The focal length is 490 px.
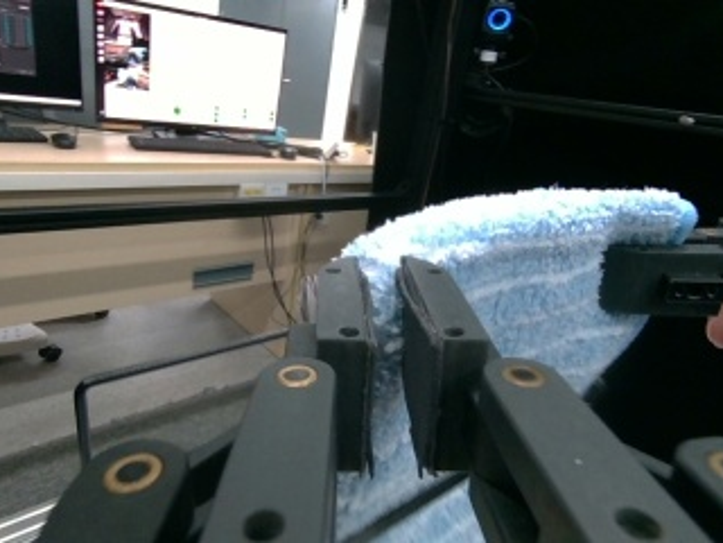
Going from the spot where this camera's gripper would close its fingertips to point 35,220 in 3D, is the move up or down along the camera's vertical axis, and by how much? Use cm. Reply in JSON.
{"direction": "up", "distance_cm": 9.7}

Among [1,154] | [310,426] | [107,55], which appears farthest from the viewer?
[107,55]

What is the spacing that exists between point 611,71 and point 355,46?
3.392 m

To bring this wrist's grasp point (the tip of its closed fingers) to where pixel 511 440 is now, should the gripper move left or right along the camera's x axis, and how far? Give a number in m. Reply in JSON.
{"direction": "right", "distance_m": 0.017}

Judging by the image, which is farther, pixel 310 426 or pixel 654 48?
pixel 654 48

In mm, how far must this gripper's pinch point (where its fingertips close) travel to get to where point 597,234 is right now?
95

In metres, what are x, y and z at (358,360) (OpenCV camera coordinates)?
(-0.001, 0.015, 0.081)

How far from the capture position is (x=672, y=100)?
1.123 metres

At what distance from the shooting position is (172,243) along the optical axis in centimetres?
138.9

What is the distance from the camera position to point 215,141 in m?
1.603

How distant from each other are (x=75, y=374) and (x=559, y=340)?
170.6 cm

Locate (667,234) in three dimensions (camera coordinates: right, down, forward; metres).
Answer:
(0.104, -0.013, 0.174)

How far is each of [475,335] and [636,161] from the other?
1.292m

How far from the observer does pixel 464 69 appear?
138.1 centimetres

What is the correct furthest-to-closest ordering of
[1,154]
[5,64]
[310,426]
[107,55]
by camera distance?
[107,55], [5,64], [1,154], [310,426]

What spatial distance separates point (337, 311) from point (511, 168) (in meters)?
1.448

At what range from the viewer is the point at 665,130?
111.6cm

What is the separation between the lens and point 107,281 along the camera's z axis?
4.258 ft

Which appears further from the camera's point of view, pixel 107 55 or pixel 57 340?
pixel 57 340

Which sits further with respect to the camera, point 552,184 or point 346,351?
point 552,184

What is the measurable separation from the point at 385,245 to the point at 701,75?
1.266m

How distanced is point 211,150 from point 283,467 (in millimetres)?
1593

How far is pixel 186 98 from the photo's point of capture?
1.573 metres

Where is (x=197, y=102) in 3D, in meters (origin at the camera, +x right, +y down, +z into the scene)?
(-0.547, -0.561, 1.600)

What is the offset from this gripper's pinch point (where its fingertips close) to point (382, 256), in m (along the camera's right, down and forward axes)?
(0.003, -0.011, 0.002)

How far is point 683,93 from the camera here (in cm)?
110.7

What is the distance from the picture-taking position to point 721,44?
105.3 cm
